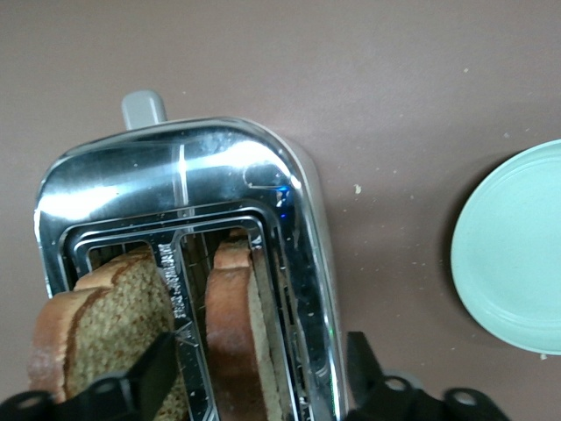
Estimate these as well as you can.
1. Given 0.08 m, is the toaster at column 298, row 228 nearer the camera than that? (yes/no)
no
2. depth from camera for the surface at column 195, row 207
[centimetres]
Approximately 16.5 cm.
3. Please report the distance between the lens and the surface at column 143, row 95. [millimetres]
216 mm.
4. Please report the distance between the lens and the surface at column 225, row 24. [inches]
I'd say 12.9 in.
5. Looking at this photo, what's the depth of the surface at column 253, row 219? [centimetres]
Estimated at 16.4 cm.
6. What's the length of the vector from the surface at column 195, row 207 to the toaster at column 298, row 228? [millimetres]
I get 51 mm.
